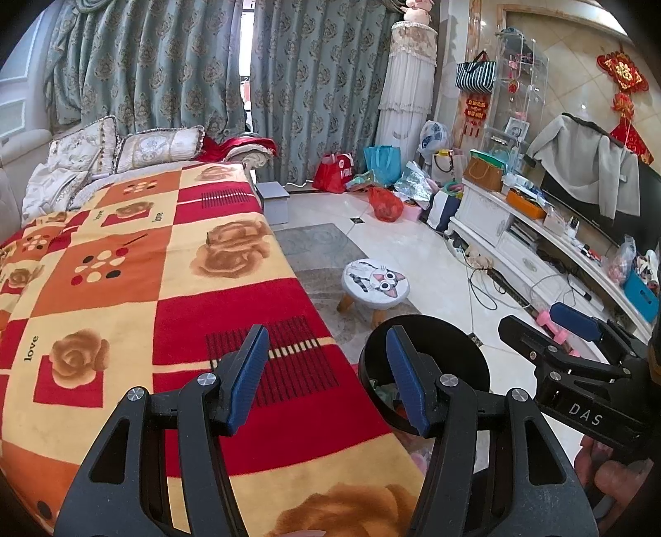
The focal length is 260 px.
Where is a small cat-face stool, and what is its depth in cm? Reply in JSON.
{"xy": [372, 284], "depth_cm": 95.0}
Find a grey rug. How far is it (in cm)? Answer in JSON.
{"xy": [317, 252], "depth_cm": 138.6}
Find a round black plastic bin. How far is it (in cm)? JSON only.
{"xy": [437, 338], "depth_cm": 40.0}
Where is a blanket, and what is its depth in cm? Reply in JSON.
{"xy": [139, 288], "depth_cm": 34.6}
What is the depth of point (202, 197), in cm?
65.6
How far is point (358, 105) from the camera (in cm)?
202.5
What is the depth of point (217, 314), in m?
0.334
